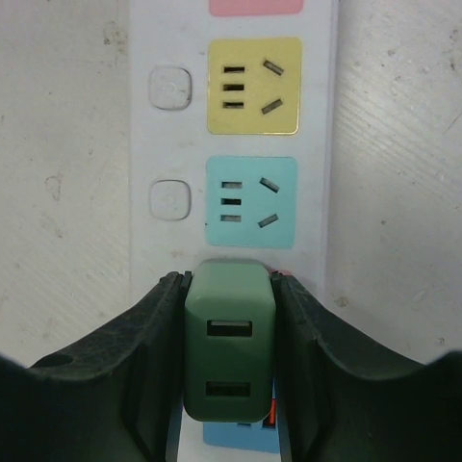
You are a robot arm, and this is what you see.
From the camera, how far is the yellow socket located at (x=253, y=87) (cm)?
Close to 15.7 centimeters.
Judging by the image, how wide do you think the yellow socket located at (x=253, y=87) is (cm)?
About 3.5 centimeters, judging by the image.
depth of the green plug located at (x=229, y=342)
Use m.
The green plug located at (x=229, y=342) sits about 0.119 meters away.
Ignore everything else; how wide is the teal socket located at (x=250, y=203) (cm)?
I'd estimate 3.4 centimeters.
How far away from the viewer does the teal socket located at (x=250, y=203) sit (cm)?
Somewhere near 16.1 centimeters.
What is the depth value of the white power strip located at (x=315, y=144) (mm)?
Its depth is about 156 millimeters.
